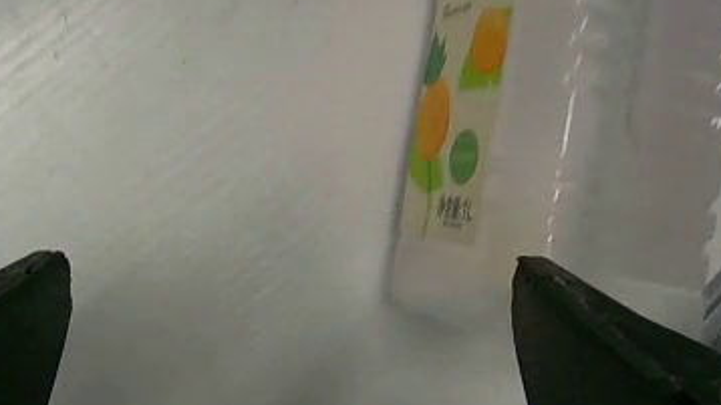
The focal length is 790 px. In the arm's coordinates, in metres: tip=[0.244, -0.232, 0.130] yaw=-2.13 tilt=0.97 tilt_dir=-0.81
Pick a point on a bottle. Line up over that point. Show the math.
Bottle: pixel (574, 111)
Going straight down, the gripper lands at: (182, 248)
Gap right in the image ≈ 0.092 m
Gap up in the image ≈ 0.039 m
Image right, in the arm's axes = (cos(yaw), sin(yaw)) = (cos(-2.13), sin(-2.13)) = (-0.531, -0.848)
Image up, in the arm's axes = (-sin(yaw), cos(yaw)) = (0.848, -0.531)
Move = gap right × image right + gap up × image up = 0.092 × (-0.531, -0.848) + 0.039 × (0.848, -0.531) = (-0.016, -0.099) m
Goal = tip + move = (0.244, -0.232) + (-0.016, -0.099) = (0.228, -0.331) m
Distance to move = √((-0.016)² + (-0.099)²) = 0.100 m
Lined up before moving (within 0.02 m)? 0.100 ≥ 0.02, so no
